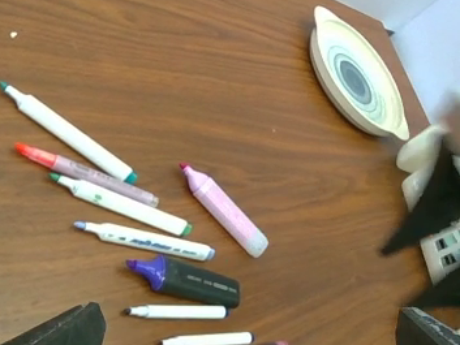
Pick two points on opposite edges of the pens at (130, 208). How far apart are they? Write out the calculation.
Actual span ≈ 10.6 cm
Edges: (54, 178), (190, 232)
Apparent span = √((190 - 54)² + (232 - 178)²) = 146 px
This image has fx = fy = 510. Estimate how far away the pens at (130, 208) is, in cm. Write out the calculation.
Depth = focal length · actual span / apparent span = 510 · 10.6 / 146 = 37.0 cm
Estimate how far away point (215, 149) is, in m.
0.476
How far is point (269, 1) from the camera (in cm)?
66.8
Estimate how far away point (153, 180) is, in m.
0.408
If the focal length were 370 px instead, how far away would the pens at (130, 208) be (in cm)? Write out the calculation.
Depth = focal length · actual span / apparent span = 370 · 10.6 / 146 = 26.9 cm
